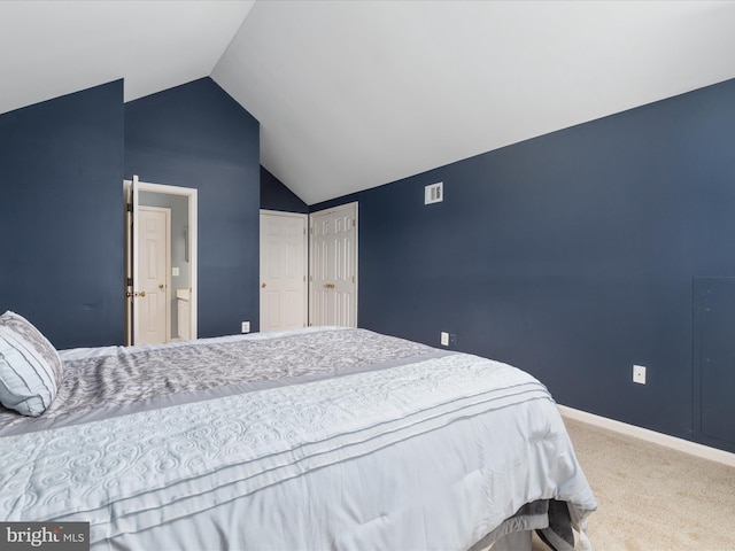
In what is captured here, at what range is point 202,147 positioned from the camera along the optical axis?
4125 millimetres

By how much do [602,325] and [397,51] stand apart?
2627 mm

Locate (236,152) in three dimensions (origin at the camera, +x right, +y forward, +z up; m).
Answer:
(-1.54, 4.34, 1.45)

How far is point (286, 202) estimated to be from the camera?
18.8 feet

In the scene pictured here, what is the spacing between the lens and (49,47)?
7.52 feet

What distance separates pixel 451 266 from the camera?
153 inches

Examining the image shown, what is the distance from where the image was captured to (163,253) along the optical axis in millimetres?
5152

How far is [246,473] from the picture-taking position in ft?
2.69

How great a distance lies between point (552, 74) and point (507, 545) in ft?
9.28

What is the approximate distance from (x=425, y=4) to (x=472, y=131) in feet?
3.78

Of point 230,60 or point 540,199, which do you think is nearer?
point 540,199

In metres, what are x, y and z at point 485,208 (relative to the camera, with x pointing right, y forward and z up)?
(1.13, 3.55, 0.64)

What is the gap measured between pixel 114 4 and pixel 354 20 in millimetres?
1592

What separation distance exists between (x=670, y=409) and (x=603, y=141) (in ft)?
6.21

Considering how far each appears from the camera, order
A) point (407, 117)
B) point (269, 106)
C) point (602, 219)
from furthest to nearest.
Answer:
point (269, 106), point (407, 117), point (602, 219)

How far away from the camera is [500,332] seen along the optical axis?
3428 mm

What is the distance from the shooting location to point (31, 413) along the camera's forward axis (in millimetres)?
1030

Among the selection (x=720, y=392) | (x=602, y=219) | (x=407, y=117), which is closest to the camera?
(x=720, y=392)

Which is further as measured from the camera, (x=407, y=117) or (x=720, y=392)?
(x=407, y=117)

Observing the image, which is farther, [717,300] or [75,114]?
[75,114]

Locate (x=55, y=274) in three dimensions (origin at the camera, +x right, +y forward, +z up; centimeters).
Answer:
(-249, 296, 0)

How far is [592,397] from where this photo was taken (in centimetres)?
278

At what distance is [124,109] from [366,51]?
248 cm
